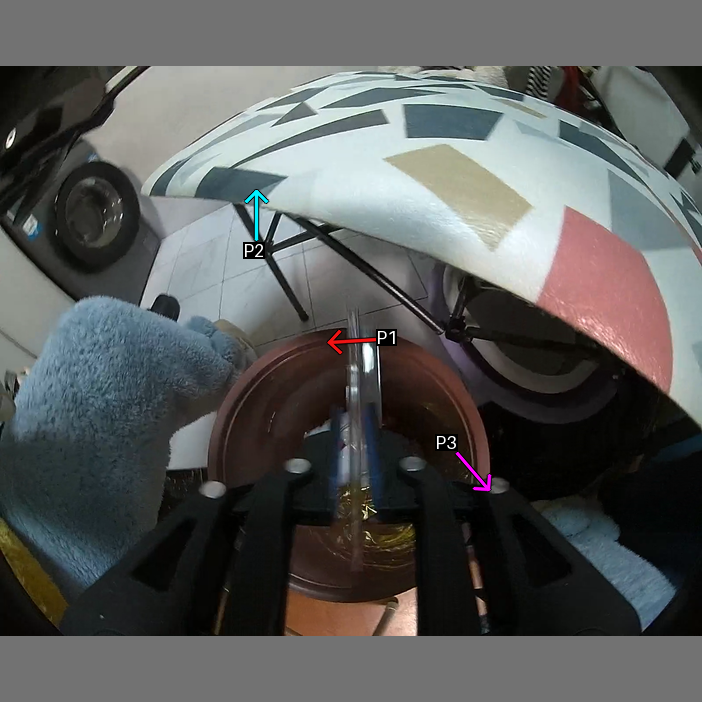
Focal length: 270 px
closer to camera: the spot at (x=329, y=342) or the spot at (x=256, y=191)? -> The spot at (x=256, y=191).
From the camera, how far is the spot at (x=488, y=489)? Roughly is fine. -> Approximately 3 in.
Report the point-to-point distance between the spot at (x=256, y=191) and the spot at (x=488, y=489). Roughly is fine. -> Approximately 8 in.
